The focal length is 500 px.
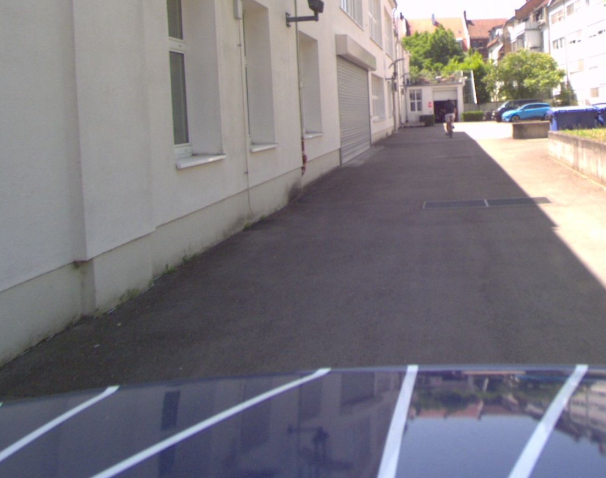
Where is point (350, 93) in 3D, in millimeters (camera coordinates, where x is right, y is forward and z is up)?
(1445, 15752, 4640)

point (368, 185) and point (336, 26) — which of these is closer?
point (368, 185)

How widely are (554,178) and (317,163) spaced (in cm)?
572

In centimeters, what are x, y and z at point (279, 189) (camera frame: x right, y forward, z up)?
(-39, 884, 85)

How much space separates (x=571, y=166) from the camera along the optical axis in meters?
10.3

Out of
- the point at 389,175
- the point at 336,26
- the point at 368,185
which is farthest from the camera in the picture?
the point at 336,26

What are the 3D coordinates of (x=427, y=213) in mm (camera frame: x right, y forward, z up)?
(2277, 9224, 439)

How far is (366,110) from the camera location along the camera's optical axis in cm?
1900

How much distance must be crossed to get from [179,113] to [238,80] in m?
1.01

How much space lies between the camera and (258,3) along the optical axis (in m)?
7.54

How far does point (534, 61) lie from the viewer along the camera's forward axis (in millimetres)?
48882

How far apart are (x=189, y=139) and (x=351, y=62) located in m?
9.23

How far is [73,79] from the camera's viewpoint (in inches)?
158

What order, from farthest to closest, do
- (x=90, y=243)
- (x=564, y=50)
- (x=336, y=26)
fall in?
1. (x=564, y=50)
2. (x=336, y=26)
3. (x=90, y=243)

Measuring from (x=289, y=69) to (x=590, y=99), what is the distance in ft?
148

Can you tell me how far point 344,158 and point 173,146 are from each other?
8533 millimetres

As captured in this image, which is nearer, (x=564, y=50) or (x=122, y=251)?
(x=122, y=251)

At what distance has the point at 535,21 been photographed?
56.3 meters

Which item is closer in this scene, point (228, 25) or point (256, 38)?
point (228, 25)

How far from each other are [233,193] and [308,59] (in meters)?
6.04

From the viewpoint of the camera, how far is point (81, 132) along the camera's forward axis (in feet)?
13.6

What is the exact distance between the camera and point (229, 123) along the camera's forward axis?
268 inches

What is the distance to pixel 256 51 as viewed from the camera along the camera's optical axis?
8.08 meters
